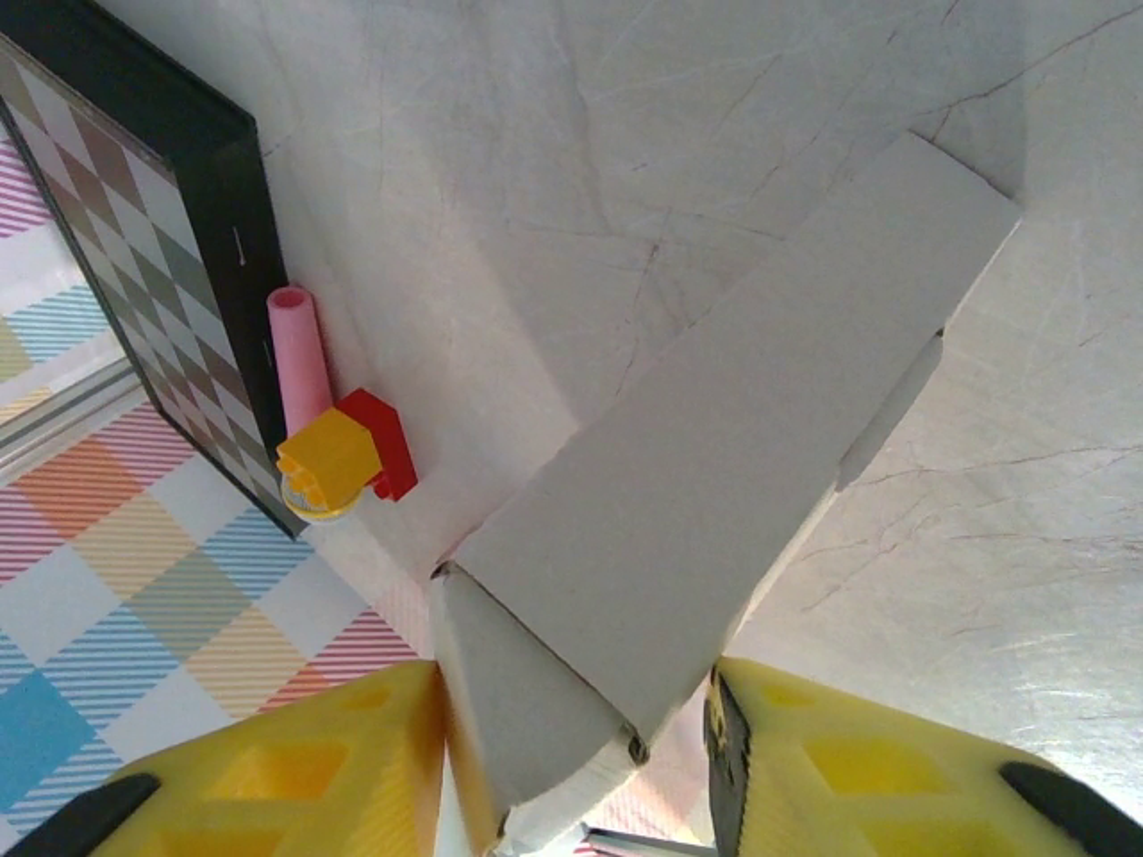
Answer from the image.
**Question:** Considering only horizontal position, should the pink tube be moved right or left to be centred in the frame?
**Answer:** right

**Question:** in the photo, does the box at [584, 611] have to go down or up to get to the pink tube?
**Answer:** up

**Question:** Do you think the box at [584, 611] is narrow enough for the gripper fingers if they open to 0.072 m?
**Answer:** yes

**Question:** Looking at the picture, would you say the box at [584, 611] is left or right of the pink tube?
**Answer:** right

